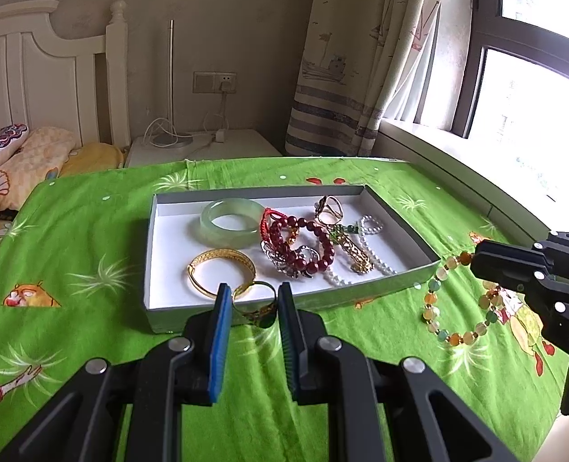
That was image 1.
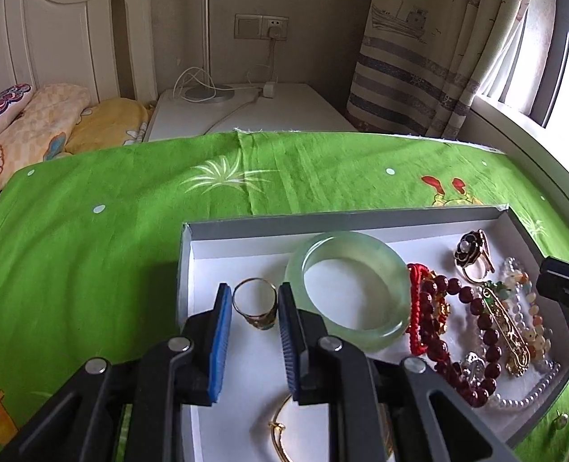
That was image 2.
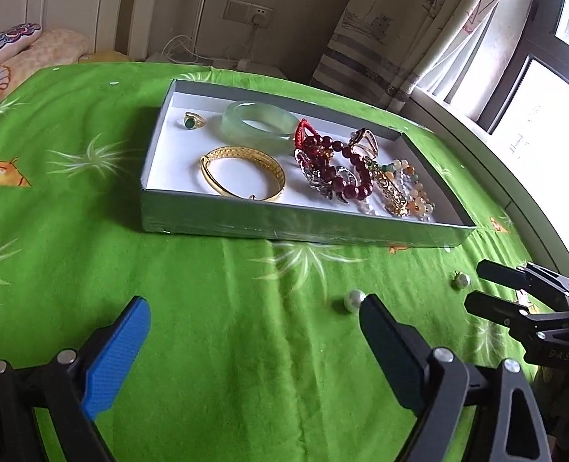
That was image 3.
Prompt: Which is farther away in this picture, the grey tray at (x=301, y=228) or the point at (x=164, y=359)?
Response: the grey tray at (x=301, y=228)

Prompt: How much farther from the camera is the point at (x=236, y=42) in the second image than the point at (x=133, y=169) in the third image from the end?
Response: 12.9 in

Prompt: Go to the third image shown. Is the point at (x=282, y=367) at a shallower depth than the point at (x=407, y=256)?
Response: yes

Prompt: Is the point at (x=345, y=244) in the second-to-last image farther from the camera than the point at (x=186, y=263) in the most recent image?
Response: yes

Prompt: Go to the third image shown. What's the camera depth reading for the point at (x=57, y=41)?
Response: 18.8 in

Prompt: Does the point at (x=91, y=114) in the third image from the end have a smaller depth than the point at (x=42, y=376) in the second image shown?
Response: no

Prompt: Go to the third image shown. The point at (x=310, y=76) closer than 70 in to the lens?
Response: yes

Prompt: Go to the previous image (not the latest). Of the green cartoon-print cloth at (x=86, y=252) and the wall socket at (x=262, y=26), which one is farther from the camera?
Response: the wall socket

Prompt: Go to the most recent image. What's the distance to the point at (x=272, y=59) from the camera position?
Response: 37.2 in

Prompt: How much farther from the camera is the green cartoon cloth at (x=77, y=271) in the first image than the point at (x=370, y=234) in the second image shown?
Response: 1.3 in

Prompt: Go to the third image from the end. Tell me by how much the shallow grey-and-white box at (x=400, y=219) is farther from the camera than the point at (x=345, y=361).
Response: 10.1 in

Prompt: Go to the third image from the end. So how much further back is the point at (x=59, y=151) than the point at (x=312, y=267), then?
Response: 15.9 in

